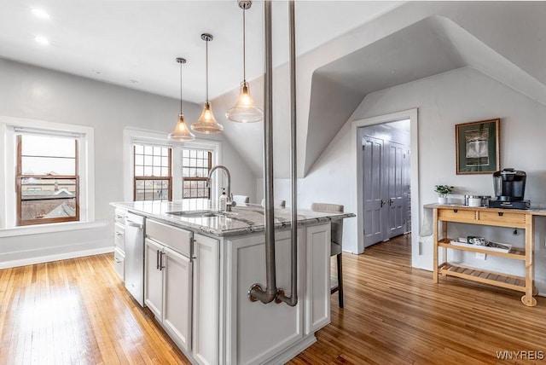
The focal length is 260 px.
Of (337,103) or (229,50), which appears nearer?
(229,50)

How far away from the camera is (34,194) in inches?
149

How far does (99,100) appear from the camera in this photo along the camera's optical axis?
420 centimetres

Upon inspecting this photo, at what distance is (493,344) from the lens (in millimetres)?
1820

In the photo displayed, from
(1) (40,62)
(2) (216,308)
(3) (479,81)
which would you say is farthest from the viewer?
(1) (40,62)

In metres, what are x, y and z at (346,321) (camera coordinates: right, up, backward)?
(0.61, -1.14, -2.14)

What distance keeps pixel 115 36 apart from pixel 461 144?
13.7 feet

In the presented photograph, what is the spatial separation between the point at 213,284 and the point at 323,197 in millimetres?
3459

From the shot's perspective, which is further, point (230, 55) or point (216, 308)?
point (230, 55)

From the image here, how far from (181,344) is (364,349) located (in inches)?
48.8

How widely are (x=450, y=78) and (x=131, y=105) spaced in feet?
15.7

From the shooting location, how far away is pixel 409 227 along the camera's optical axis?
584cm

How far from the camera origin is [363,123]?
4039mm

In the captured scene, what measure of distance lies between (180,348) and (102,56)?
353 cm

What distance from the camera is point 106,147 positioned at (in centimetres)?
426

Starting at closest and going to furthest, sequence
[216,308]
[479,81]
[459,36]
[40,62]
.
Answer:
[216,308]
[459,36]
[479,81]
[40,62]

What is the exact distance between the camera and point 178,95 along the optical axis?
15.8 feet

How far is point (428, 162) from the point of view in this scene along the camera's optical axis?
340cm

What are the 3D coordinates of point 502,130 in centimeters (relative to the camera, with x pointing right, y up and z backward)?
(251, 57, -287)

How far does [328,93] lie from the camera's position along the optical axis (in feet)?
11.8

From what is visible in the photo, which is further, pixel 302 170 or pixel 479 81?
pixel 302 170

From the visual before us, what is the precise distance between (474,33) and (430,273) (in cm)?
264

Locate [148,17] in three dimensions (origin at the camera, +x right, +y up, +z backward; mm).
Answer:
(-1225, 1618, -2561)
